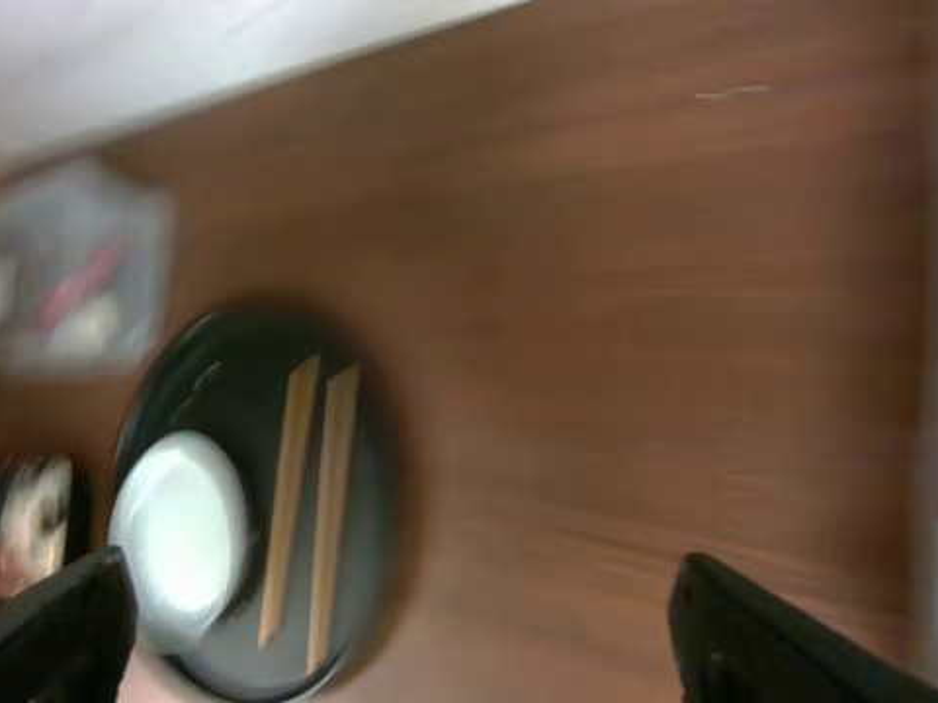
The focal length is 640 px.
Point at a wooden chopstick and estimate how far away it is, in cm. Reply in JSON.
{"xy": [301, 387], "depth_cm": 57.2}
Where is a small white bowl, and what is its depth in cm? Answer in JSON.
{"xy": [178, 514], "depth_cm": 63.3}
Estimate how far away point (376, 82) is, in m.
0.583
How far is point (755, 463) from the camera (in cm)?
36.8
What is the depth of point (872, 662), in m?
0.063
